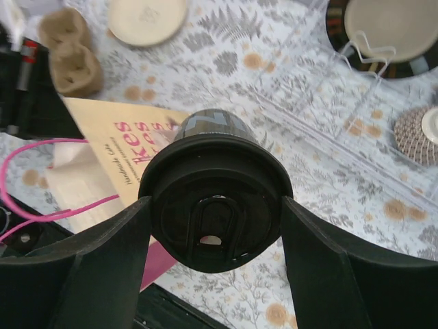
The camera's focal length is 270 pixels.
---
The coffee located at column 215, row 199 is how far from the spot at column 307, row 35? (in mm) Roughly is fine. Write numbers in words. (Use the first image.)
Six hundred five millimetres
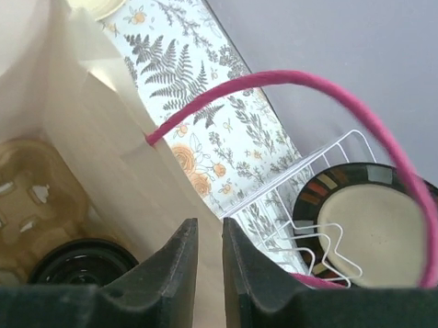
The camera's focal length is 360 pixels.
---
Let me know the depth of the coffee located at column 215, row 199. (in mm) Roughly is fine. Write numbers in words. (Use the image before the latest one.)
One hundred thirty-six millimetres
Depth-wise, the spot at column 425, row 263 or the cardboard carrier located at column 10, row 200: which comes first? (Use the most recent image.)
The cardboard carrier located at column 10, row 200
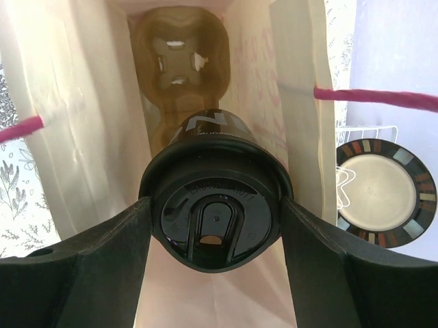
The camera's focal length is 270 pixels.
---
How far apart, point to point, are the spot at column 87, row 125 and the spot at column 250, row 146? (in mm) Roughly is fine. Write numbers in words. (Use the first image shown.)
Two hundred sixty-two millimetres
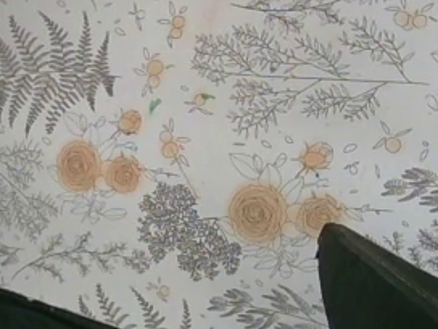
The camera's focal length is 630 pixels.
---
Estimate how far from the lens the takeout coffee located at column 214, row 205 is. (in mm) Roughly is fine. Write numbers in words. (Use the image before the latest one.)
One hundred forty millimetres
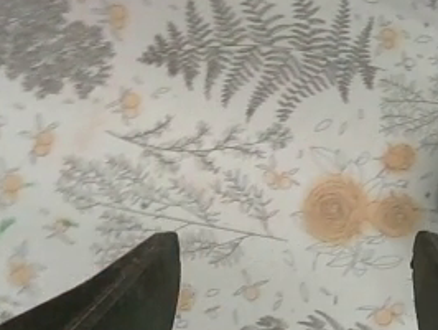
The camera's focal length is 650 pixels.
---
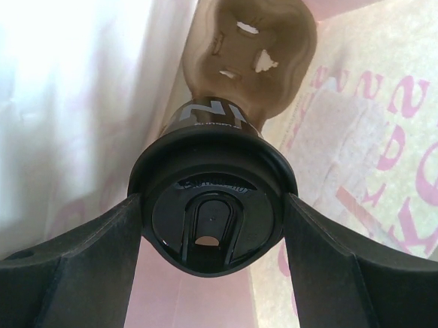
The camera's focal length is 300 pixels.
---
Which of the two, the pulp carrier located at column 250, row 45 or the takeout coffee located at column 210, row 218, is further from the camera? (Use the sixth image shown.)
The pulp carrier
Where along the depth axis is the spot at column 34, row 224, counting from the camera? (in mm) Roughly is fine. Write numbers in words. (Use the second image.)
Three hundred forty-one millimetres
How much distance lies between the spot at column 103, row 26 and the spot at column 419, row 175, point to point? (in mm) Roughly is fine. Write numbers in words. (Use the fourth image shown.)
Two hundred forty-eight millimetres
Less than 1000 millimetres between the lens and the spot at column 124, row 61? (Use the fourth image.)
Yes
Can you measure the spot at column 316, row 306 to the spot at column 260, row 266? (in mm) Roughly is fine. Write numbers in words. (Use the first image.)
Four hundred fifty-nine millimetres
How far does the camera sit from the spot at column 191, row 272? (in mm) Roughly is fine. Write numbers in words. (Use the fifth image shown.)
Four hundred thirty-three millimetres
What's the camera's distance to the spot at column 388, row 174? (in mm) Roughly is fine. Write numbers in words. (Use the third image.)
Five hundred eighteen millimetres
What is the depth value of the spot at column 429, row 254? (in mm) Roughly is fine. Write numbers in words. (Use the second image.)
Four hundred eight millimetres
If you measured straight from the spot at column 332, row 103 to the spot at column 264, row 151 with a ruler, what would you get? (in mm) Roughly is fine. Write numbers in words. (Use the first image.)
Five hundred one millimetres
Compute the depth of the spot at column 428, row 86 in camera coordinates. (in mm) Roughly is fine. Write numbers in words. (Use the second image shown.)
Four hundred fifteen millimetres
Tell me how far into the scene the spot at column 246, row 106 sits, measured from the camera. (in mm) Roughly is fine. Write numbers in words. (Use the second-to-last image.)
Four hundred thirty-five millimetres
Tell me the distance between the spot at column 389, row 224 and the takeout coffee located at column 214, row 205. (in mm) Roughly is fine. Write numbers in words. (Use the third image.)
Five hundred twenty-three millimetres
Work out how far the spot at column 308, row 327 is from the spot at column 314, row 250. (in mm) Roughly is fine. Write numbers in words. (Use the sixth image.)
Twenty-nine millimetres
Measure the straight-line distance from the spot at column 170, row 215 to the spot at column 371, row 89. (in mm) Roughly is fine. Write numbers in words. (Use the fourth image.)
One hundred sixty-two millimetres
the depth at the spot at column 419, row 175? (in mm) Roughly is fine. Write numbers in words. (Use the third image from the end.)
Three hundred ninety-nine millimetres
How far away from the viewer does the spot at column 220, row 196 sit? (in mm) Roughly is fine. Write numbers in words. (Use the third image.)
One hundred thirty-eight millimetres
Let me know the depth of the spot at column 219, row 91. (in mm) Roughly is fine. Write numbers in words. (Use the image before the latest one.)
Four hundred thirty-seven millimetres
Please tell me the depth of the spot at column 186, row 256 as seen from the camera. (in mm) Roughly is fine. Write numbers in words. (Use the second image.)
One hundred millimetres
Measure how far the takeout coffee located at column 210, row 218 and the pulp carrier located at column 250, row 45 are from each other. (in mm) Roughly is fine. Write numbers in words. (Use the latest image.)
One hundred twenty-four millimetres
